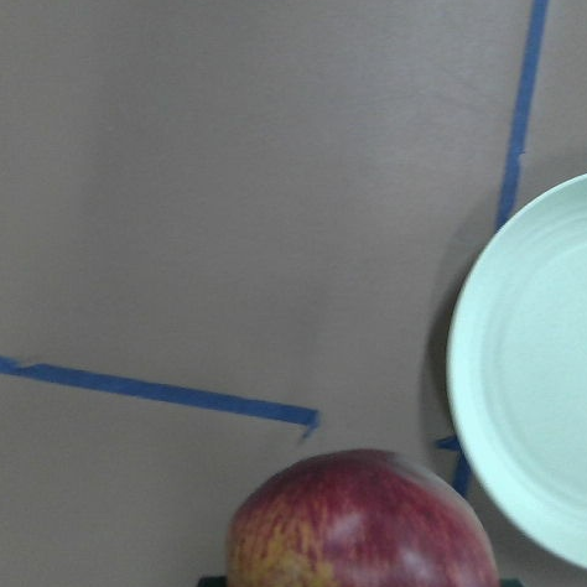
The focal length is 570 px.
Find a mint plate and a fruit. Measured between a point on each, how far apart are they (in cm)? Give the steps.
Mint plate: pixel (586, 369), depth ≈ 34.1 cm
Fruit: pixel (363, 523), depth ≈ 14.6 cm
Gap in the image plane ≈ 15.2 cm
Depth gap = 34.1 − 14.6 = 19.5 cm
Total distance = √(gap in the image plane² + depth gap²) = √(15.2² + 19.5²) = 24.7 cm
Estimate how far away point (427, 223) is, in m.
0.35
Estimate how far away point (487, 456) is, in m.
0.32
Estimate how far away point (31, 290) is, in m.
0.34
